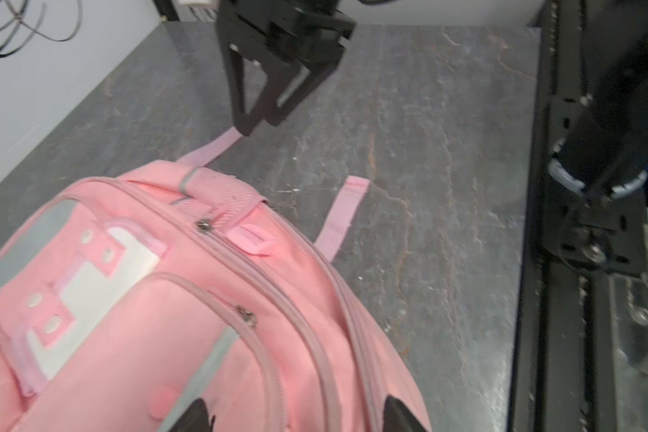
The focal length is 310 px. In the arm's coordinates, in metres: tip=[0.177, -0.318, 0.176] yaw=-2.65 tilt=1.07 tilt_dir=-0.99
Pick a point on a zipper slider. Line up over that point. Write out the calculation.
Zipper slider: pixel (250, 318)
Going straight down, the gripper lands at: (319, 430)
Gap right in the picture ≈ -0.038 m
Gap up in the picture ≈ 0.056 m
Picture right, in the arm's axes = (cos(yaw), sin(yaw)) = (cos(-2.65), sin(-2.65)) = (-0.882, -0.472)
Picture up, in the arm's axes = (-sin(yaw), cos(yaw)) = (0.472, -0.882)
Move = gap right × picture right + gap up × picture up = -0.038 × (-0.882, -0.472) + 0.056 × (0.472, -0.882) = (0.060, -0.031) m
New position = tip + move = (0.177, -0.318) + (0.060, -0.031) = (0.237, -0.349) m
Length of the move = √(0.060² + (-0.031)²) = 0.068 m
Lined up to begin with (within 0.02 m)? 0.068 ≥ 0.02, so no
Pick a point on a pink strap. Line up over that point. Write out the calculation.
Pink strap: pixel (353, 190)
Going straight down, the gripper lands at: (319, 430)
Gap right in the picture ≈ 0.040 m
Gap up in the picture ≈ 0.221 m
Picture right, in the arm's axes = (cos(yaw), sin(yaw)) = (cos(-2.65), sin(-2.65)) = (-0.882, -0.472)
Picture up, in the arm's axes = (-sin(yaw), cos(yaw)) = (0.472, -0.882)
Move = gap right × picture right + gap up × picture up = 0.040 × (-0.882, -0.472) + 0.221 × (0.472, -0.882) = (0.069, -0.214) m
New position = tip + move = (0.177, -0.318) + (0.069, -0.214) = (0.246, -0.532) m
Length of the move = √(0.069² + (-0.214)²) = 0.225 m
Lined up to begin with (within 0.02 m)? 0.225 ≥ 0.02, so no
